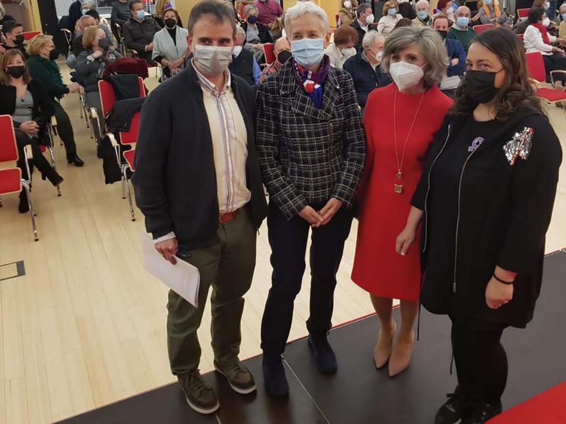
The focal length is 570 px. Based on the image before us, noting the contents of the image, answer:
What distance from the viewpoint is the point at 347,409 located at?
2640mm

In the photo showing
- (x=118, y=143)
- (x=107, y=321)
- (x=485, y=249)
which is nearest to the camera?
(x=485, y=249)

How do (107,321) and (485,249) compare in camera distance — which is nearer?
(485,249)

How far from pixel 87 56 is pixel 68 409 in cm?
495

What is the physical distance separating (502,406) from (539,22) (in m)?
7.39

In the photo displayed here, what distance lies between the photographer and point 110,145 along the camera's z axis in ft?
16.8

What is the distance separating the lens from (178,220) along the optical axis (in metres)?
2.24

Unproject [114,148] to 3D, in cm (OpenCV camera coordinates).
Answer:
(-149, -56, 510)

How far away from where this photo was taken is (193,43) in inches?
84.3

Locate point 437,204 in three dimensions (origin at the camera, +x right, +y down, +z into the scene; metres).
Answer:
(0.58, -0.03, 2.12)

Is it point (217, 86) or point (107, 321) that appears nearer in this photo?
point (217, 86)

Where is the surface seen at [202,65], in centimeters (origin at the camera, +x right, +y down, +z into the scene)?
(-30, -55, 212)

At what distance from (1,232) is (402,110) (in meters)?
3.84

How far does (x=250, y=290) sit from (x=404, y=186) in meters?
1.74

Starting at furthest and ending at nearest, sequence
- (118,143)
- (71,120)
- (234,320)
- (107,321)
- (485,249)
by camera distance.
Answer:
(71,120)
(118,143)
(107,321)
(234,320)
(485,249)

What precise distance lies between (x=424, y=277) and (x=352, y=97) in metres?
0.81

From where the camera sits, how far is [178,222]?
7.37 feet

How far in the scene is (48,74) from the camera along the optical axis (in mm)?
6228

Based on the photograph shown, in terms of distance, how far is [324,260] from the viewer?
2.52 m

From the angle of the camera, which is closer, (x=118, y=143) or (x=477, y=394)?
(x=477, y=394)

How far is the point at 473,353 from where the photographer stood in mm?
2229

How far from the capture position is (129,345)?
3254mm

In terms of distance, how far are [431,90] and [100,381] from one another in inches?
85.7
